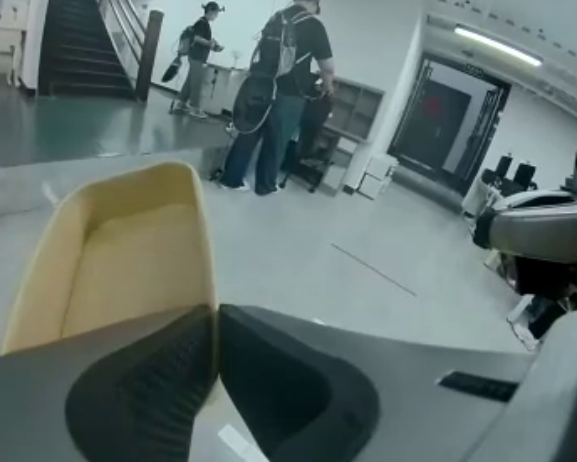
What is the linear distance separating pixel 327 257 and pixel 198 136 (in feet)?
5.379

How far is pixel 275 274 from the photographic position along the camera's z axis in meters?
1.532

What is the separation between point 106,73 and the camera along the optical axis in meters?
2.439

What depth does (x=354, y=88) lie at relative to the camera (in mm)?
2814

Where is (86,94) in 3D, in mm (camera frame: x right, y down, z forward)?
(-2436, -1619, 2139)

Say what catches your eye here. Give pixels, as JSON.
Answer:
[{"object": "container", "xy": [123, 261]}]

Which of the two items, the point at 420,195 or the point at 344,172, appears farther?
the point at 420,195

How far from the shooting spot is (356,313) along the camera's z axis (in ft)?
5.018

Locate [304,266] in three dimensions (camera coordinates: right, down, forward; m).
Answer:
(0.105, 0.229, 1.711)

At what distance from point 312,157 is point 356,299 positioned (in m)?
1.891

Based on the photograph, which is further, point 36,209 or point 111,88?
point 111,88

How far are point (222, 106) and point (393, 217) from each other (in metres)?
2.956

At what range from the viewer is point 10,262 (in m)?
0.723

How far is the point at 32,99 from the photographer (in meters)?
1.450

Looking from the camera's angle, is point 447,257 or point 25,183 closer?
point 25,183

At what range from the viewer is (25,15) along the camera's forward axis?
1.195 meters

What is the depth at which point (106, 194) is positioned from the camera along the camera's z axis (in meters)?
0.152

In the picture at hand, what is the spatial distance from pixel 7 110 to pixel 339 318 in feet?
9.713
